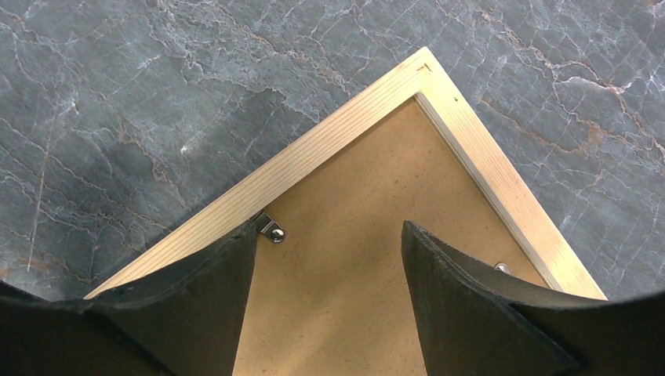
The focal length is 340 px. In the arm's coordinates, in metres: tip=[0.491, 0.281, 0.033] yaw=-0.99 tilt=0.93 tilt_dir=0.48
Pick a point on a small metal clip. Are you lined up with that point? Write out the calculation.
Small metal clip: pixel (269, 227)
Going straight down, the gripper lands at: (323, 225)
Gap right in the image: about -0.026 m
Gap up in the image: about -0.001 m
Image right, in the arm's axes = (cos(yaw), sin(yaw)) = (cos(-0.99), sin(-0.99)) = (0.549, -0.836)
Image up, in the arm's axes = (-sin(yaw), cos(yaw)) = (0.836, 0.549)
Move = gap right * image right + gap up * image up = -0.026 * (0.549, -0.836) + (-0.001) * (0.836, 0.549) = (-0.015, 0.021) m
Goal = tip + move = (0.491, 0.281) + (-0.015, 0.021) = (0.476, 0.302) m
Length of the move = sqrt((-0.015)^2 + 0.021^2) = 0.026 m
Lined up (within 0.02 m)? 0.026 >= 0.02, so no
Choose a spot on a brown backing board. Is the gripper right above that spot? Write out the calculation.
Brown backing board: pixel (328, 325)
Going straight down, the gripper lands at: (323, 225)
Gap right in the image: about 0.003 m
Gap up in the image: about -0.050 m
Image right, in the arm's axes = (cos(yaw), sin(yaw)) = (cos(-0.99), sin(-0.99)) = (0.549, -0.836)
Image up, in the arm's axes = (-sin(yaw), cos(yaw)) = (0.836, 0.549)
Move = gap right * image right + gap up * image up = 0.003 * (0.549, -0.836) + (-0.050) * (0.836, 0.549) = (-0.040, -0.030) m
Goal = tip + move = (0.491, 0.281) + (-0.040, -0.030) = (0.451, 0.251) m
Length of the move = sqrt((-0.040)^2 + (-0.030)^2) = 0.050 m
Lined up (within 0.02 m)? 0.050 >= 0.02, so no
